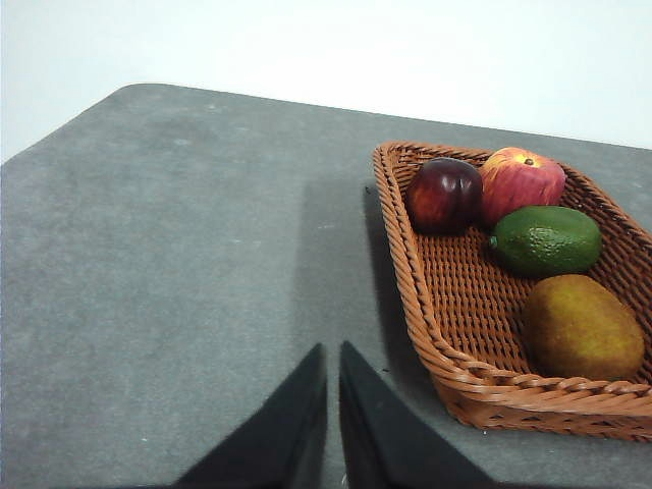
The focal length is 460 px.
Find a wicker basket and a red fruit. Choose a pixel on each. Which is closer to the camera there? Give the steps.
Wicker basket: at (463, 303), depth ≈ 32.4 cm
Red fruit: at (444, 191), depth ≈ 36.6 cm
Compare the depths: 32.4 < 36.6
Answer: wicker basket
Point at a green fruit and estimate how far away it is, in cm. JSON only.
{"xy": [537, 239], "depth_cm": 33.4}
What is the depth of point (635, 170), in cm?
64.7
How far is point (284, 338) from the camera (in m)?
0.285
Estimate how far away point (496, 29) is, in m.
0.648
